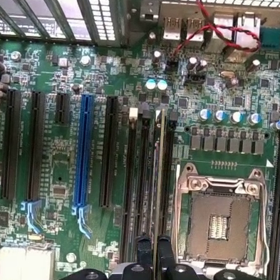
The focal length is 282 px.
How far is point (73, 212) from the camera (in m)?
0.221
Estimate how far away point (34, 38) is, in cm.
22.7
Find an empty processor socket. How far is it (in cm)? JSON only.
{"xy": [220, 218], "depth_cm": 23.2}
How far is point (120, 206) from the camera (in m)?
0.234
